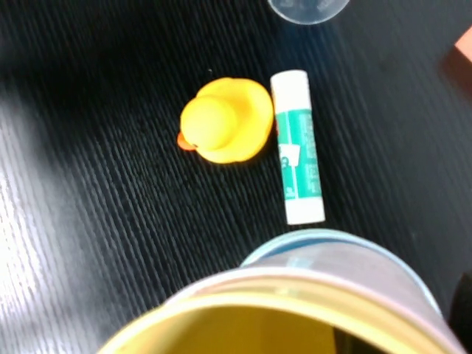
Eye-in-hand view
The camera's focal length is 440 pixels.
the yellow rubber toy measured width:
49mm
depth of the yellow rubber toy:
233mm
estimated 3D distance, the small orange block near [464, 43] to the yellow rubber toy near [226, 122]:
143mm
